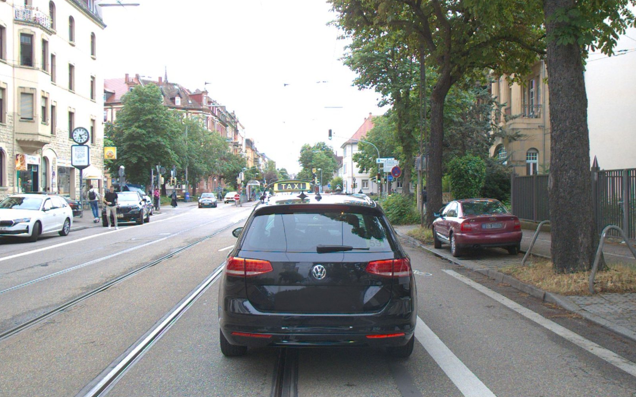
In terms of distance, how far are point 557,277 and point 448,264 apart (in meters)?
4.16

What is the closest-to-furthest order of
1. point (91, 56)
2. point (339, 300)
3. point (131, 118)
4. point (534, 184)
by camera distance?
point (339, 300) → point (534, 184) → point (91, 56) → point (131, 118)

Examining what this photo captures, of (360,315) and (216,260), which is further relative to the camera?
(216,260)

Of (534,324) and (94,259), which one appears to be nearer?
(534,324)

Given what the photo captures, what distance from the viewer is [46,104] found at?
134 feet

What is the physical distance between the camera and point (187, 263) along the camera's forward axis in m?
13.7

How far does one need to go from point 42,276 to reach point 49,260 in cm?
325

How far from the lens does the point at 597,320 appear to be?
8.15 metres

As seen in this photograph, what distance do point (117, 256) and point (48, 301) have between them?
20.8 ft

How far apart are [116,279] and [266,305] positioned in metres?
6.99

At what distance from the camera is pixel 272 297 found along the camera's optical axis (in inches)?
196

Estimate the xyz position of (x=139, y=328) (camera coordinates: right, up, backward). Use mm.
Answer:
(-1983, -1384, -7143)

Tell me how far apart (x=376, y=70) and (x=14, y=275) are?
2084cm

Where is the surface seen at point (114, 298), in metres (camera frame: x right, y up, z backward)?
(-2.94, -1.38, -9.28)

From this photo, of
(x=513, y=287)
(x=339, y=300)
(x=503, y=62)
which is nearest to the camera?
(x=339, y=300)

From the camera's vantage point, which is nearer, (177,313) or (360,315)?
(360,315)

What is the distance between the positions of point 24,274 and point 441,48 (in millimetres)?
14413

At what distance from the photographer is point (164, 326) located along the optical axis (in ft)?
24.1

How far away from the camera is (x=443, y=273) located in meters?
12.8

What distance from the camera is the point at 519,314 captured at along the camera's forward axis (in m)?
8.45

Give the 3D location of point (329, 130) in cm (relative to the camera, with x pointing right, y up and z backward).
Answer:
(93, 537, -5277)

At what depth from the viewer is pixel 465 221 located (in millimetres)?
15895

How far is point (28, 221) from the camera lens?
20738 mm
